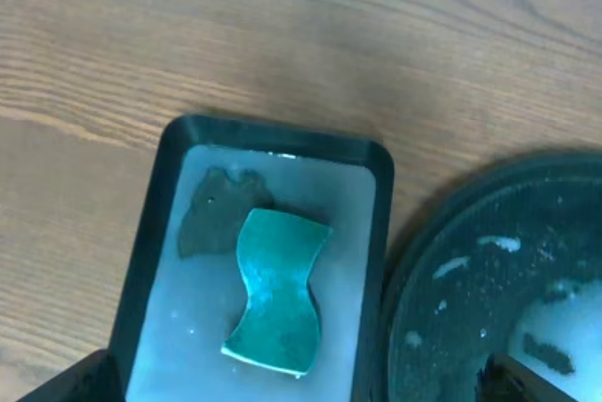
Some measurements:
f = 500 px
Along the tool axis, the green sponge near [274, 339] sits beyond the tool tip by 21.0cm.
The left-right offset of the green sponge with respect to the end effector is 1.8cm left.
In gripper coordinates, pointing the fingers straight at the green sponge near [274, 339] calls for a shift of 1.8cm left and 17.8cm down.
